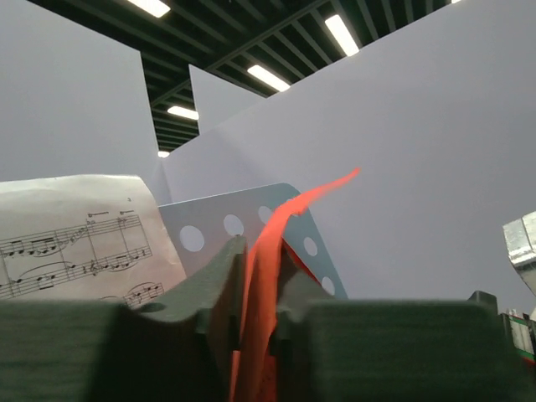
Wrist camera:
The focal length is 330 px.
<question>Side of the white sheet music at <85, 236> with respect to the end effector: left or right?</question>
<answer>left</answer>
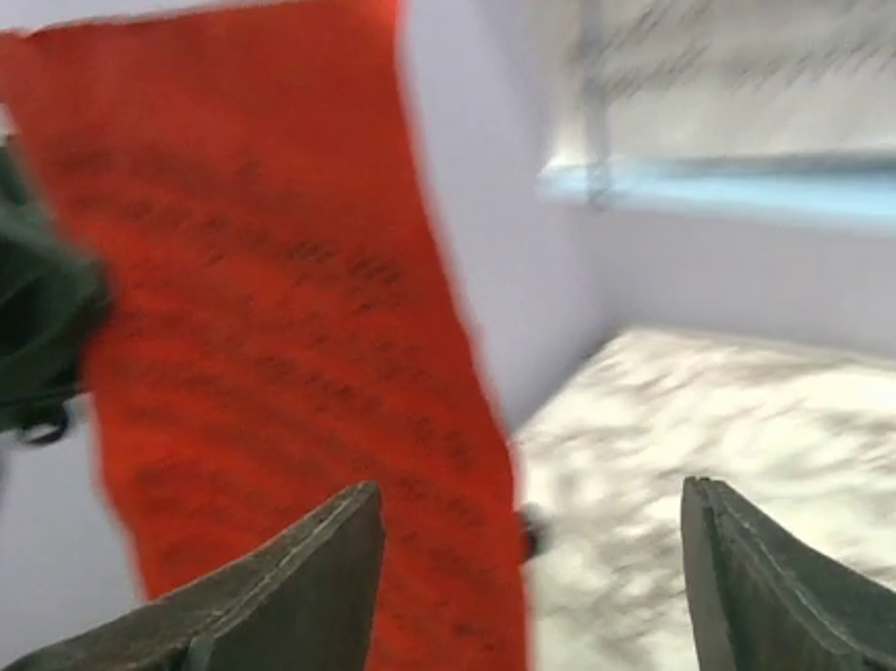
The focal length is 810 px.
<question>Side of the white sheet music at <783, 25> with respect to the end effector: left or right?</question>
<answer>right</answer>
